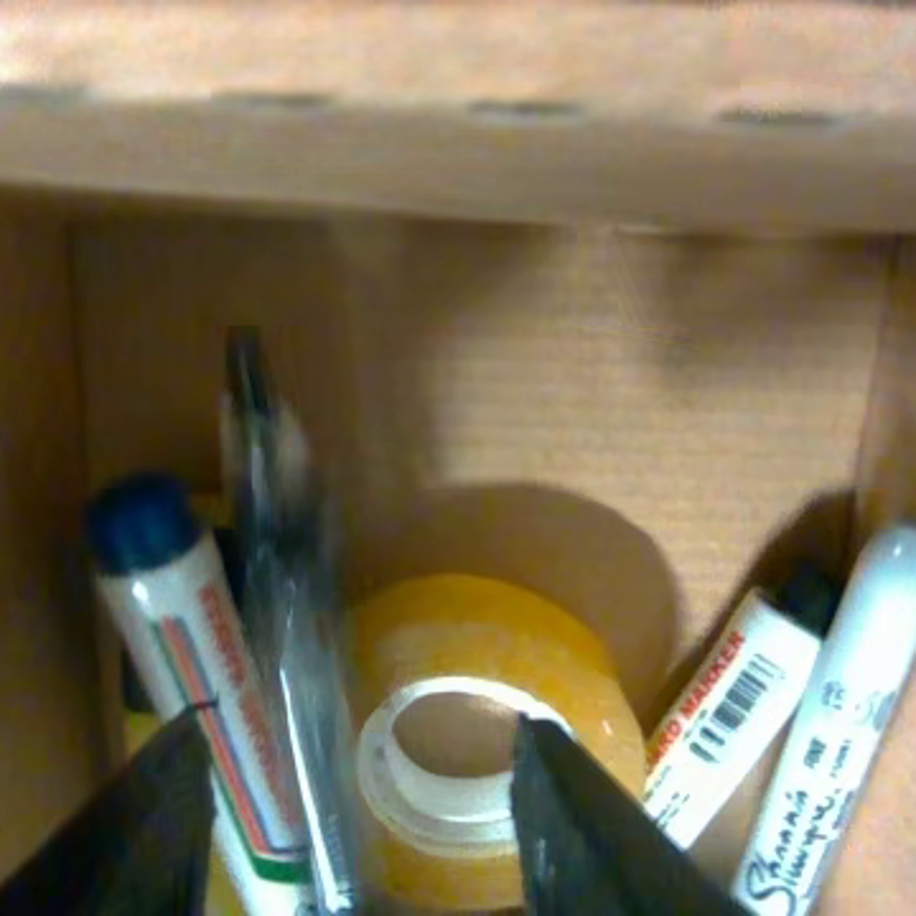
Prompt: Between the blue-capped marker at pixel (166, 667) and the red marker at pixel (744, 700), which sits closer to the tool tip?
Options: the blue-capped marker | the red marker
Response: the blue-capped marker

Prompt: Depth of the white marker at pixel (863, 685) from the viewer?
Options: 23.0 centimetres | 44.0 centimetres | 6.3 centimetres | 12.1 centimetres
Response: 12.1 centimetres

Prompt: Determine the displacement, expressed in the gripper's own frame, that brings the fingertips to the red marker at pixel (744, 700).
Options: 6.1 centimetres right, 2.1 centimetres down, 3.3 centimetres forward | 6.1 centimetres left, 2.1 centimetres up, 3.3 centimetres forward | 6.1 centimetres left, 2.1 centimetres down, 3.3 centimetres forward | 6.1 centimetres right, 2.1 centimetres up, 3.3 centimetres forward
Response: 6.1 centimetres right, 2.1 centimetres down, 3.3 centimetres forward

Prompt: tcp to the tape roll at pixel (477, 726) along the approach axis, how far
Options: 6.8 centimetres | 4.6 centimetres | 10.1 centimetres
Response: 4.6 centimetres

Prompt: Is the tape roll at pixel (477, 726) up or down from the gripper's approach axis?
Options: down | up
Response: down

